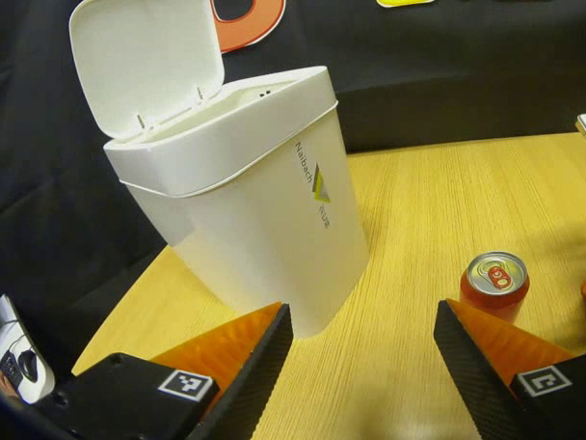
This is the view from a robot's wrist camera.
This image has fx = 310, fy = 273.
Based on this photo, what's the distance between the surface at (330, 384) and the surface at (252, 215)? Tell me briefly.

The distance is about 218 mm.

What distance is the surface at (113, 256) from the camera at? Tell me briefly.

Its depth is about 812 mm.

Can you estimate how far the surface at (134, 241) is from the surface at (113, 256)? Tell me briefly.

They're about 89 mm apart.

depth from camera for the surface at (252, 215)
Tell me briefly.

The camera is 237 mm from the surface at (252, 215).

